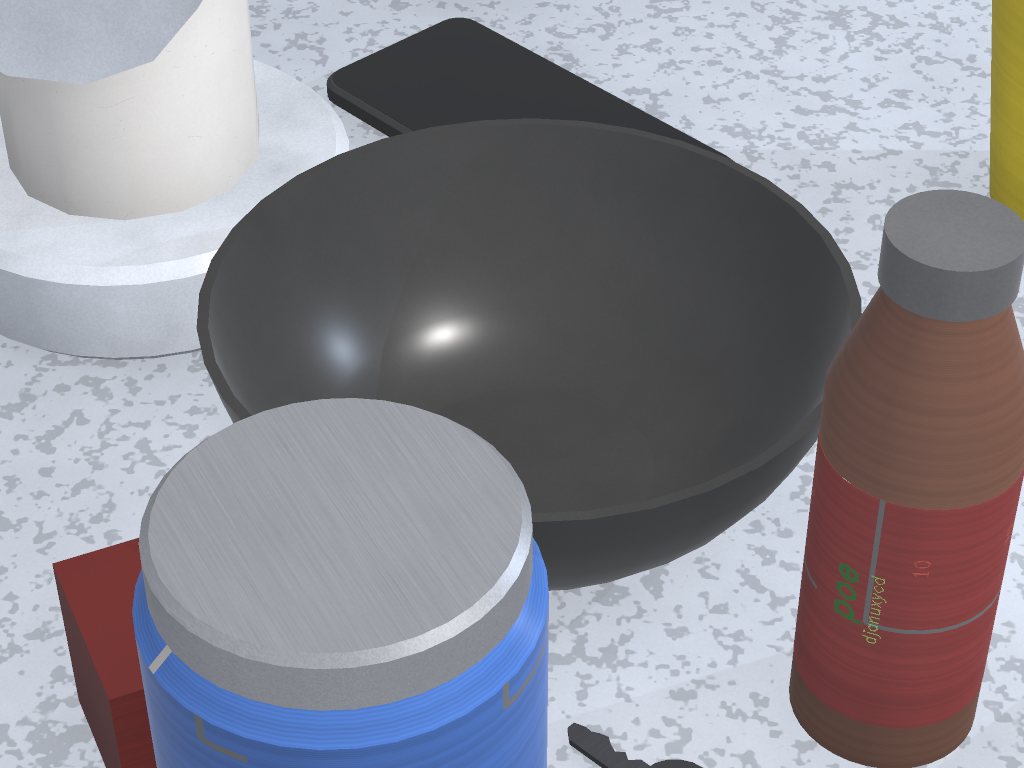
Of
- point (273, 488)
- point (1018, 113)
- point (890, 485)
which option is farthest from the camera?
point (1018, 113)

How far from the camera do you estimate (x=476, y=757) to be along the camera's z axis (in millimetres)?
407

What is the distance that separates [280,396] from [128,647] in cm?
11.9

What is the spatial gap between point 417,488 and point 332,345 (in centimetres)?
20.3

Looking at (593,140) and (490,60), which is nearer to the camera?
(593,140)

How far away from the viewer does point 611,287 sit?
25.00 inches

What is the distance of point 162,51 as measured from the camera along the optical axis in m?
0.610

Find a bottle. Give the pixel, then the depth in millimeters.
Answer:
[914, 489], 462 millimeters

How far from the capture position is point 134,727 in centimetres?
48.3

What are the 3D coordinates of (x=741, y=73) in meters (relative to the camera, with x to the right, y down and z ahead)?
(0.084, -0.113, 0.773)

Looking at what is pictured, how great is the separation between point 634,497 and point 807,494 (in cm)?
5.0

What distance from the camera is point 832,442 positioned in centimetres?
47.3

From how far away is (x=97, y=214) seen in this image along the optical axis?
642 millimetres

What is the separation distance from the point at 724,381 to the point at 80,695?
0.202m

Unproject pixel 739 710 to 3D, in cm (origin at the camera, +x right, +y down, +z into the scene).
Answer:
(5.7, 8.2, 53.5)

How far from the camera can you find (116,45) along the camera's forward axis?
1.907 ft

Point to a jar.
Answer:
[343, 597]

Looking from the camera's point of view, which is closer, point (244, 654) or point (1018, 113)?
point (244, 654)

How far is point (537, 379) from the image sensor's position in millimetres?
630
